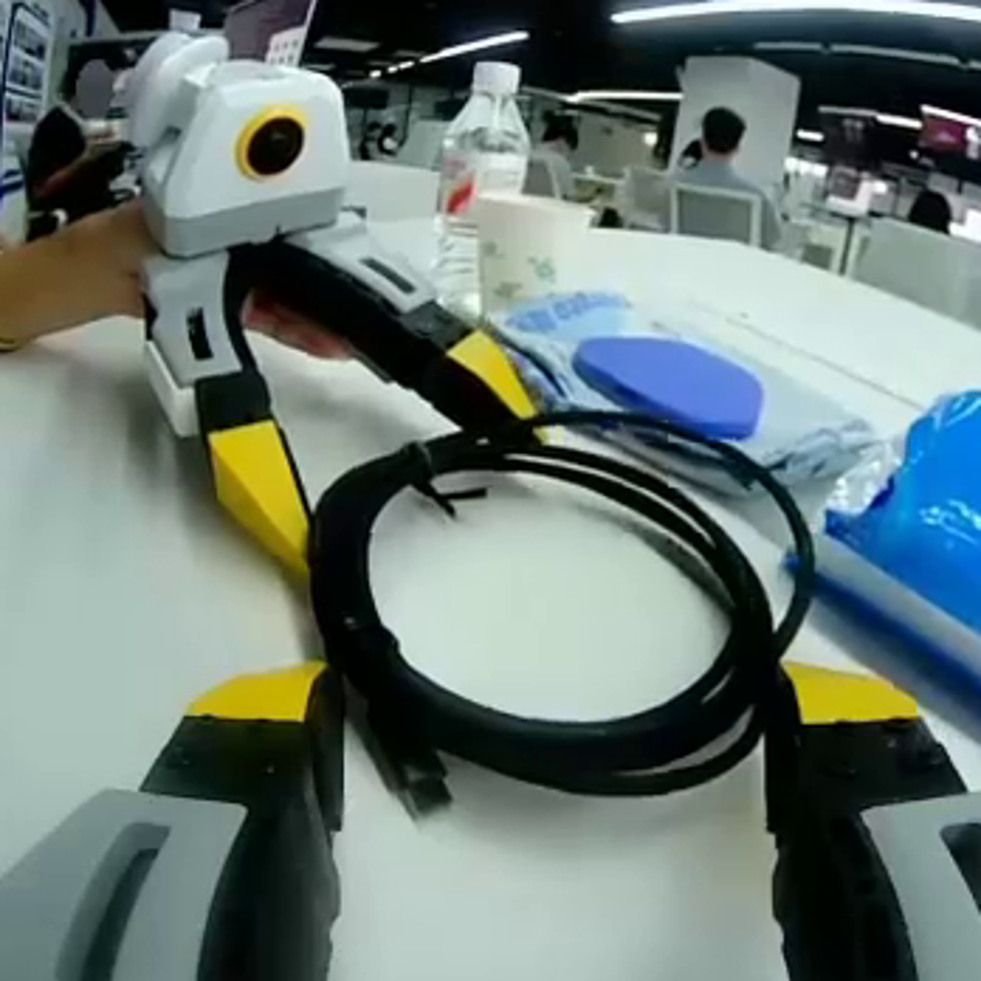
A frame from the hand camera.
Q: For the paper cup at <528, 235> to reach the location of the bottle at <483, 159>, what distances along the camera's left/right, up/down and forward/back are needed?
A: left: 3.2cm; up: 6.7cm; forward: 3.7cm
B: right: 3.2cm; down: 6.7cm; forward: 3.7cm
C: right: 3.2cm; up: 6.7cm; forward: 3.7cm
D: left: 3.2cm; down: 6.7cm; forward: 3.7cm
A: A
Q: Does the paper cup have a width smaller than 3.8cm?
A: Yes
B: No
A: B
